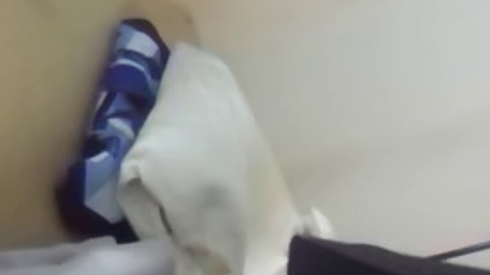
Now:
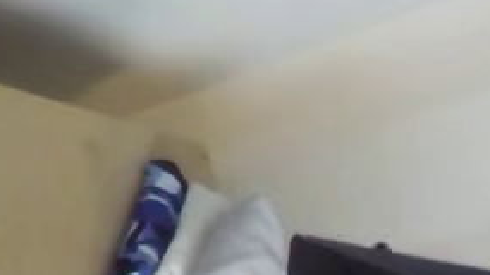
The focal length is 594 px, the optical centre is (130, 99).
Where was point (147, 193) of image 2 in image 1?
[117, 57]
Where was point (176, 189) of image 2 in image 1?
[153, 52]
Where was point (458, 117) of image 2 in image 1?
out of view
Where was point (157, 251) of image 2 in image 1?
[131, 126]
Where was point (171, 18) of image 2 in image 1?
out of view
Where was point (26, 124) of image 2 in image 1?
out of view
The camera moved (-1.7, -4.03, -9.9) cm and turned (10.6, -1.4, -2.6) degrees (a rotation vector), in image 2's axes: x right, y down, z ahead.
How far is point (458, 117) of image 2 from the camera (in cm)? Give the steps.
Match in image 1: out of view, so can't triangulate
Depth by eye ≈ 173.8 cm
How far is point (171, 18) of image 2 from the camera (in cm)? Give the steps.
Match in image 1: out of view, so can't triangulate
Depth by eye ≈ 85.6 cm
